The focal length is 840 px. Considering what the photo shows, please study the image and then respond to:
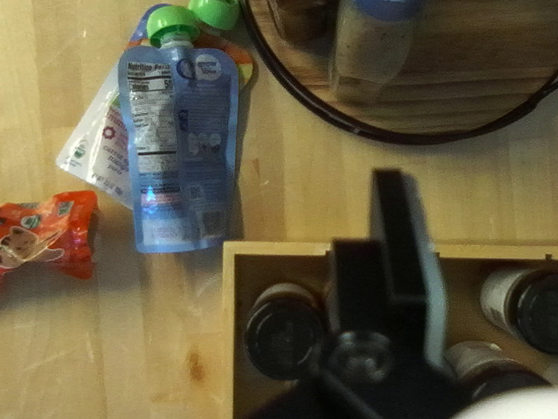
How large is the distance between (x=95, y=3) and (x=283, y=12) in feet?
0.469

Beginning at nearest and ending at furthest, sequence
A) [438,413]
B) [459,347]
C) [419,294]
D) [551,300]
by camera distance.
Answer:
[438,413] → [419,294] → [551,300] → [459,347]

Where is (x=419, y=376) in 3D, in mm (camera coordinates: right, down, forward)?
(18, 22, 110)

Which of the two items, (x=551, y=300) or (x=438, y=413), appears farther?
(x=551, y=300)

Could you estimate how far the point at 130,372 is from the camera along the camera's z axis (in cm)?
56.1

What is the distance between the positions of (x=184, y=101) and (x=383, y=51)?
0.161 metres

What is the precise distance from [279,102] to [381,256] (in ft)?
1.415

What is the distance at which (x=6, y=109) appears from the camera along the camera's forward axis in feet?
1.839

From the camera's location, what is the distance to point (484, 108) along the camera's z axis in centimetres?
53.9

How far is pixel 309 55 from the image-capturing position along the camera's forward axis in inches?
21.22

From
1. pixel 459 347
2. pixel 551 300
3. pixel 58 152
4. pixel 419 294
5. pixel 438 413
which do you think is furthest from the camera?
pixel 58 152

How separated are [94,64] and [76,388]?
214 millimetres

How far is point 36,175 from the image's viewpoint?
0.560 m

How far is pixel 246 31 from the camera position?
55.1 cm

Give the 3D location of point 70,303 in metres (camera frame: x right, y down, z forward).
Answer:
(-0.137, 0.061, 0.561)

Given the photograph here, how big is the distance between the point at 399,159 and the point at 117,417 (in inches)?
9.95

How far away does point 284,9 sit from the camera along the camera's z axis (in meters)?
0.483

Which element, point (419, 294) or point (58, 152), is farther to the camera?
point (58, 152)

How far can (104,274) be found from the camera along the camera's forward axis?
561 millimetres

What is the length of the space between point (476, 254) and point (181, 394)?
8.70 inches

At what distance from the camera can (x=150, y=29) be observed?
528 mm

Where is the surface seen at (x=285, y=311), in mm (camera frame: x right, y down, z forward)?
(4, 53, 443)

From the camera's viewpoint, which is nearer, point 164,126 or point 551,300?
point 551,300
